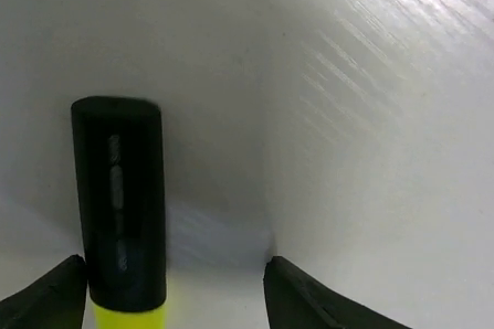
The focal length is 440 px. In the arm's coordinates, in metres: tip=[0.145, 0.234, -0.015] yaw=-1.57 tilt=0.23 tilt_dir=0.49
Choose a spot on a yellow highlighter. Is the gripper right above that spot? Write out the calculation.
Yellow highlighter: pixel (118, 208)
Going straight down, the gripper lands at: (176, 257)
Gap right in the picture ~ -0.014 m
Gap up in the picture ~ 0.031 m
Picture right, in the arm's axes = (cos(yaw), sin(yaw)) = (cos(-1.57), sin(-1.57)) = (0.001, -1.000)
Picture up, in the arm's axes = (-sin(yaw), cos(yaw)) = (1.000, 0.001)
Move = gap right * picture right + gap up * picture up = -0.014 * (0.001, -1.000) + 0.031 * (1.000, 0.001) = (0.031, 0.014) m
Goal = tip + move = (0.145, 0.234) + (0.031, 0.014) = (0.176, 0.248) m
Length of the move = sqrt(0.031**2 + 0.014**2) = 0.034 m
Lined up (within 0.02 m)? 0.034 >= 0.02, so no
